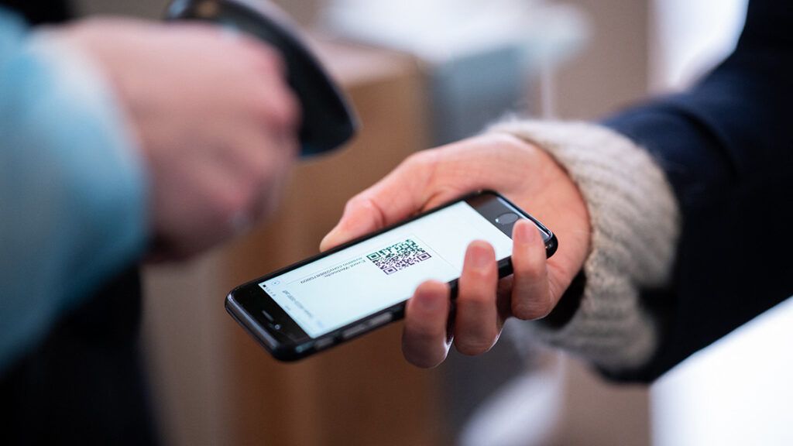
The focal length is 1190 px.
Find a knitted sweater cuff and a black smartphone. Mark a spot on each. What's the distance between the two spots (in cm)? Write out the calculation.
Knitted sweater cuff: pixel (614, 240), depth ≈ 53.1 cm
Black smartphone: pixel (373, 276), depth ≈ 46.9 cm
Difference across the image ≈ 10.7 cm
Depth difference = 53.1 - 46.9 = 6.2 cm
Distance = √(difference across the image² + depth difference²) = √(10.7² + 6.2²) = 12.4 cm
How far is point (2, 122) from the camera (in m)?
0.379
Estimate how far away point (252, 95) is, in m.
0.424
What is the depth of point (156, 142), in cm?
40.3
